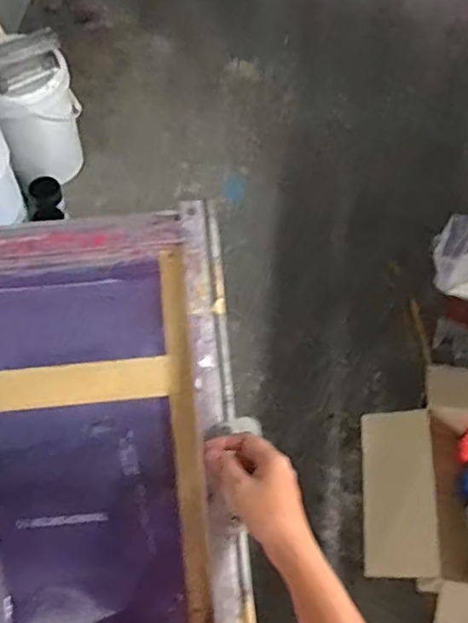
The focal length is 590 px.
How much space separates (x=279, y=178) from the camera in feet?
7.029

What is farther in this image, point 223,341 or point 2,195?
point 2,195

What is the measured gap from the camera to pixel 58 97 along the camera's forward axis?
1856 mm

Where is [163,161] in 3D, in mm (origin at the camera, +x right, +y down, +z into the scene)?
(-243, -497, 2111)

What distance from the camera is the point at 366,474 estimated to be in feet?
4.792

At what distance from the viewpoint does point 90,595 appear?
1.968ft

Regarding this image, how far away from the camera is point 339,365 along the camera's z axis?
176.3 cm

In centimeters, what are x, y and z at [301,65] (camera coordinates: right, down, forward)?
(24.9, -90.1, 238.5)

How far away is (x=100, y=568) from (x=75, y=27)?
7.777 feet

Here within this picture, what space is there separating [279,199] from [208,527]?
1623 millimetres

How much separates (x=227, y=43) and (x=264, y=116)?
0.380m

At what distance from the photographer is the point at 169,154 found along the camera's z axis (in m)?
2.172

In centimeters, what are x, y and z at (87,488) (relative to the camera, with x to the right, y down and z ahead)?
(-16.5, 19.9, 63.7)

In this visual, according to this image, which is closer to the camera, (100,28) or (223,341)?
(223,341)

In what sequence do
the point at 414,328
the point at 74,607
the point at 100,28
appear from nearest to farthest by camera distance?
the point at 74,607 → the point at 414,328 → the point at 100,28

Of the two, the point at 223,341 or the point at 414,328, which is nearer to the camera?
the point at 223,341

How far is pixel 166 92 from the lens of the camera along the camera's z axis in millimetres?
2413

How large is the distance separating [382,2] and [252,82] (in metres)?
0.546

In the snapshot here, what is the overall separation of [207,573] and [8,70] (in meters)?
1.690

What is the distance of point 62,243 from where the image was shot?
0.701 meters

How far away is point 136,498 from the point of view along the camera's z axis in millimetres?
634

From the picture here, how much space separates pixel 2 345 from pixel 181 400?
217 millimetres

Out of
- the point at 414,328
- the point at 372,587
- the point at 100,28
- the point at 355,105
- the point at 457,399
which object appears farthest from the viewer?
the point at 100,28
